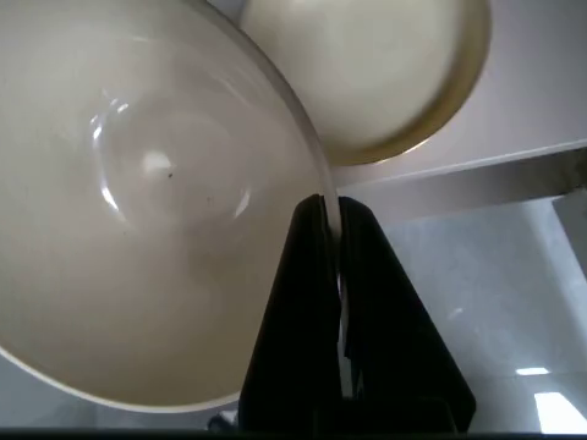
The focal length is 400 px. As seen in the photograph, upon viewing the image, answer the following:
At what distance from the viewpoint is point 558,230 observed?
56.4 centimetres

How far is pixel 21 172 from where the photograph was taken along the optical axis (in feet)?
0.57

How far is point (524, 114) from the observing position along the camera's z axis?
236 mm

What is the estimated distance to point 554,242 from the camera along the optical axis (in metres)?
0.56

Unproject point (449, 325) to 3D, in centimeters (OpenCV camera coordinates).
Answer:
(23.9, 16.2, 60.4)

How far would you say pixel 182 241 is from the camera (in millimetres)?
196

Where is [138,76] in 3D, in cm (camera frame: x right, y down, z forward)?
(-6.4, -6.0, 16.6)

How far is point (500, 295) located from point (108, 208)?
0.57 metres

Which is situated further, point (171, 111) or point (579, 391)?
point (579, 391)

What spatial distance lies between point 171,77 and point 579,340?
25.11 inches

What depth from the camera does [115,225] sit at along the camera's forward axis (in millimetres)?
195

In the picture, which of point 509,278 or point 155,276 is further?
point 509,278

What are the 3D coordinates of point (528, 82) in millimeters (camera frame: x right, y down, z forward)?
(143, -83, 236)

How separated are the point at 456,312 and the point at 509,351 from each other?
0.296 feet

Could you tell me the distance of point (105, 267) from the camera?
192mm

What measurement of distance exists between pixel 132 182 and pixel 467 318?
553mm

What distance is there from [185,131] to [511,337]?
0.58m

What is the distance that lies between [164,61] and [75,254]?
0.10m

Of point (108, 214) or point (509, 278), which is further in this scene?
point (509, 278)

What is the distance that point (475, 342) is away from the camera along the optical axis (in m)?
0.59

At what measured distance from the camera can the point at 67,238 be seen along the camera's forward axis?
0.19m
